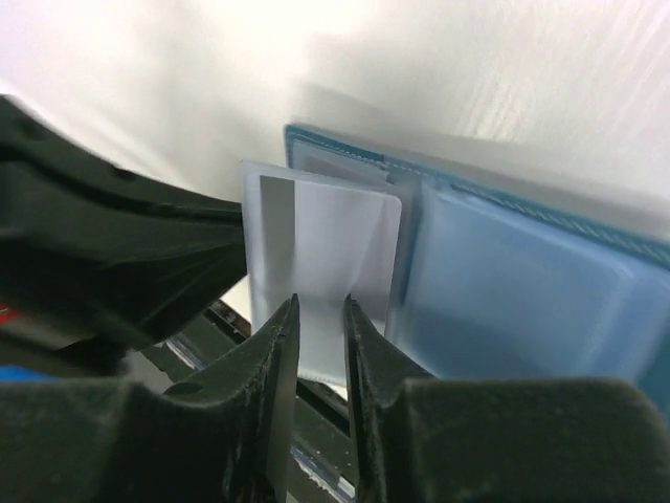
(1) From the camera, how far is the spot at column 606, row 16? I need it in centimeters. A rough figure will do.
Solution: 11 cm.
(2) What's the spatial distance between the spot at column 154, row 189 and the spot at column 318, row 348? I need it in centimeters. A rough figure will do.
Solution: 9 cm.
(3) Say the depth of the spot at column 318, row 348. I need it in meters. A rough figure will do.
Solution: 0.17 m.
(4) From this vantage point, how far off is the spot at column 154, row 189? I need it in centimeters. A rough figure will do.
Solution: 16 cm.
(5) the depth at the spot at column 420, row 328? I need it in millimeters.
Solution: 180 mm.
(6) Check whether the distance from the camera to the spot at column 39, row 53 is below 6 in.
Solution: No.
